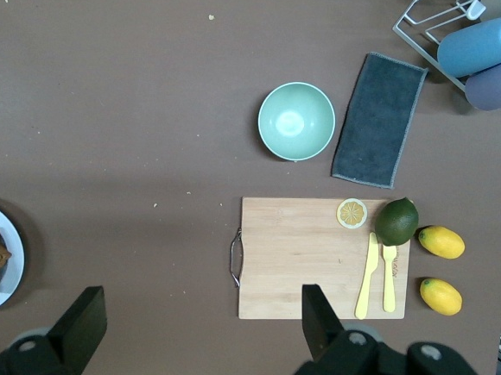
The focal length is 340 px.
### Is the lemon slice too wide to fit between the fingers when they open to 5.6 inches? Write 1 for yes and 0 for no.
0

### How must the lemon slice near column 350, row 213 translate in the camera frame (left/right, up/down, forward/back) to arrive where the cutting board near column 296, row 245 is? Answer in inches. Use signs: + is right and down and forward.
-4.0, +2.4, +0.1

